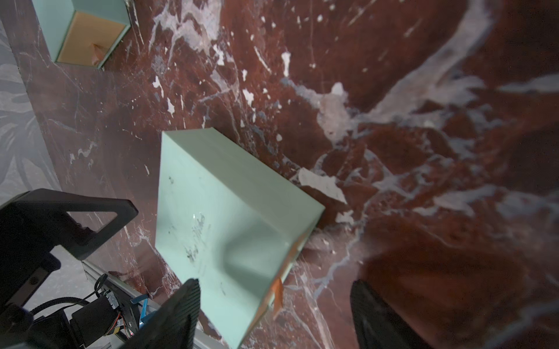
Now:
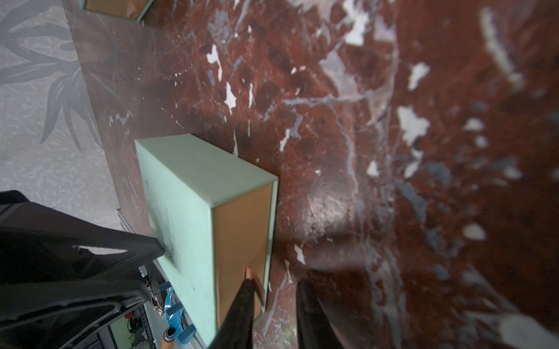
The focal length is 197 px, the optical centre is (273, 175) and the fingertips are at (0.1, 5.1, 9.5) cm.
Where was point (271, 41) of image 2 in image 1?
[187, 69]
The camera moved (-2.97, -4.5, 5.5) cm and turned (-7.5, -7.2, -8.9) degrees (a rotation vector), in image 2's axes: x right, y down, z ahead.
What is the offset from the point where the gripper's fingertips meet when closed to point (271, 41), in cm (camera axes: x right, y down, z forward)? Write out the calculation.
In image 1: (187, 69)
Lens distortion: small
Without the rotation = (187, 69) rotated by (7.5, 7.2, 8.9) degrees = (229, 27)
Parallax in x = 229 − 271 = -42 px
Pixels from centre = 229 − 273 = -44 px
Depth = (focal length × move right − pixels from centre × move ahead) / parallax = (197 × (-2.97) − (-44) × 5.5) / (-42) = (-585.09 − (-242)) / (-42) = -343.09 / (-42) = 8.2 cm
Right of the camera ≈ -0.1 cm
Down from the camera ≈ -5.2 cm
From the fingertips = (right, down, depth) − fingertips = (-0.1, -5.2, 8.2) − (0.1, 5.1, 9.5) = (-0.2, -10.3, -1.3) cm
Between the fingers? no
